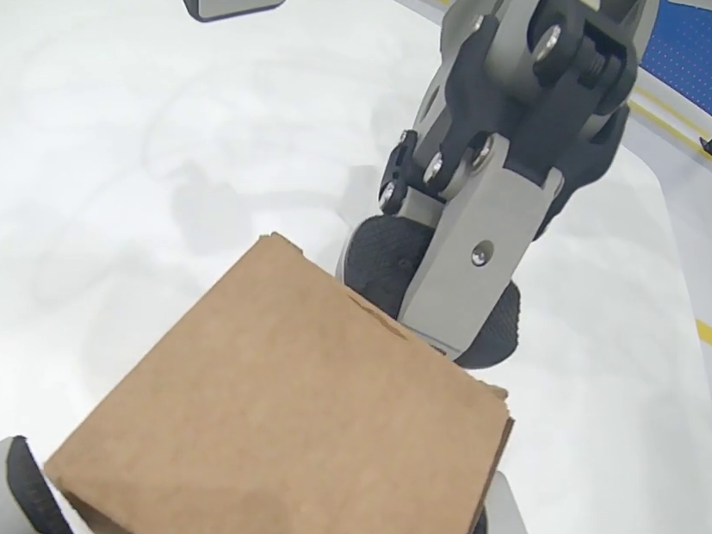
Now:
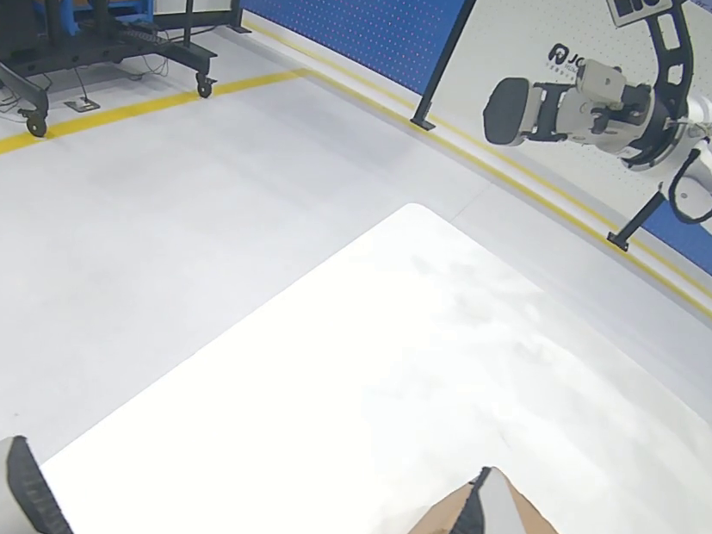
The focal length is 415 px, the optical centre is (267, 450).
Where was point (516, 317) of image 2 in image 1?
[347, 31]
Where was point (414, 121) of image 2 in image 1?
out of view
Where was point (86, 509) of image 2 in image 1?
out of view
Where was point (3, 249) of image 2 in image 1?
out of view
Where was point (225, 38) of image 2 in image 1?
out of view
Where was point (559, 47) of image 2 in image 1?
out of view
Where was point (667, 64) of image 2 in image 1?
out of view
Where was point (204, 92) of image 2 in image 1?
out of view
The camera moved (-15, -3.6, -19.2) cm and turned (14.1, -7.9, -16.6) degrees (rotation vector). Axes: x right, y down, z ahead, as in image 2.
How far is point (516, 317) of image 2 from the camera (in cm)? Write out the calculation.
Match in image 1: (347, 31)
Lens distortion: too large to triangulate
Depth by eye ≈ 56.8 cm
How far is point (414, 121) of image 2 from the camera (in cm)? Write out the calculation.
Match in image 1: out of view, so can't triangulate
Depth by eye ≈ 253.0 cm
